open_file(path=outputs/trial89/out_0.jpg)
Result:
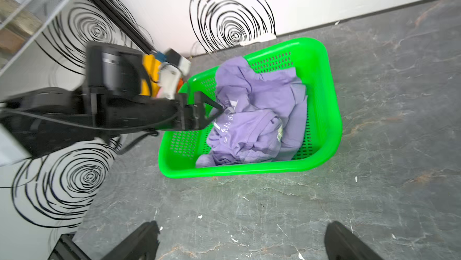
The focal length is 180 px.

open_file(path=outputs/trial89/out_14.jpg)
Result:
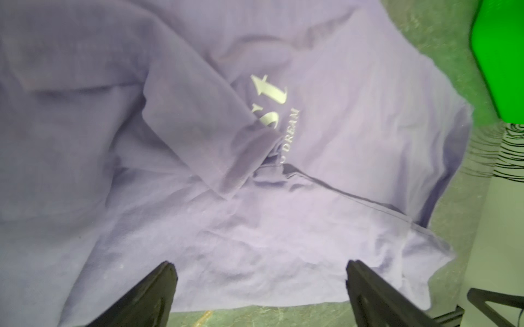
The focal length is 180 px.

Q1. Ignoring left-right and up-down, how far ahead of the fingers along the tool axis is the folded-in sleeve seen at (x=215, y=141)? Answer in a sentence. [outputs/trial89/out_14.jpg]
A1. It's 93 mm.

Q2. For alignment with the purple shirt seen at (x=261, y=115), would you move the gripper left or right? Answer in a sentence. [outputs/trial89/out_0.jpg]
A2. The answer is right.

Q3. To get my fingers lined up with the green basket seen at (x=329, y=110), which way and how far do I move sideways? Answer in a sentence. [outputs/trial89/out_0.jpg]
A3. That's 133 mm to the right.

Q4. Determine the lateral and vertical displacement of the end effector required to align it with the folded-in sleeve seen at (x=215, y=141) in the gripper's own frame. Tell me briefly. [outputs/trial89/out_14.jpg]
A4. Just 40 mm to the left and 32 mm up.

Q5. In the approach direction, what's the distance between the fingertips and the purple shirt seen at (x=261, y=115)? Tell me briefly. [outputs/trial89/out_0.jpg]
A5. 284 mm or so.

